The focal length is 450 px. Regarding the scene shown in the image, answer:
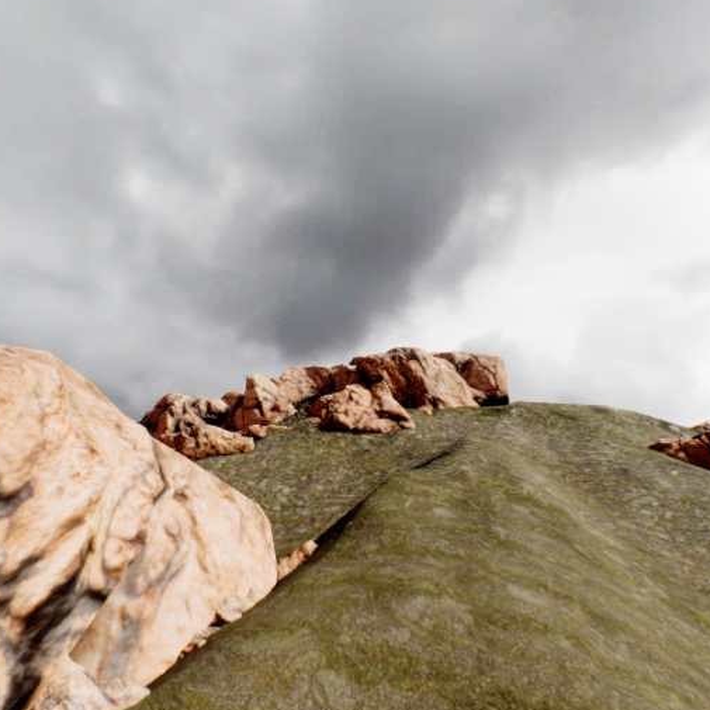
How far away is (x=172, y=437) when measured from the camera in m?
58.9

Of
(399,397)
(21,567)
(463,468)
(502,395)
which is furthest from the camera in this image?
(502,395)

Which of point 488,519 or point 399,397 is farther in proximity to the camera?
point 399,397

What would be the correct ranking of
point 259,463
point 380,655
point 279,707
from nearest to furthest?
point 279,707 → point 380,655 → point 259,463

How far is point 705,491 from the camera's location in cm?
3463

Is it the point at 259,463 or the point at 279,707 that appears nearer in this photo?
the point at 279,707

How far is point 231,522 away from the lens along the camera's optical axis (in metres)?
17.6

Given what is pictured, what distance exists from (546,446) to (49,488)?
51324 mm

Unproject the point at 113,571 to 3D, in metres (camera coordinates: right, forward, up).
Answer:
(-5.52, 10.03, -4.99)

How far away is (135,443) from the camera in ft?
40.2

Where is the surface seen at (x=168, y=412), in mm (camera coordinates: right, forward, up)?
(-29374, 69640, -9414)

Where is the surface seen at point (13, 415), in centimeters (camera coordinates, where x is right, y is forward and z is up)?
(-643, 827, -118)

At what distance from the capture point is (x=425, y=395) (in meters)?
67.5

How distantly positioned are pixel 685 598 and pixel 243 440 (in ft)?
142

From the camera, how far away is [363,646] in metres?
11.4

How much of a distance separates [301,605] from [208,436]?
48795 millimetres

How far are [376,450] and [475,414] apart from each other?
66.6 ft

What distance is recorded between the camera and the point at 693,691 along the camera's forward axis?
1137cm

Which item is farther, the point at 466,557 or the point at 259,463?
the point at 259,463

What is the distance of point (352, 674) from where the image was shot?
10489 mm

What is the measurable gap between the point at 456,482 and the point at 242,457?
30045 millimetres

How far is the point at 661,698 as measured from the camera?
402 inches

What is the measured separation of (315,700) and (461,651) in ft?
12.8
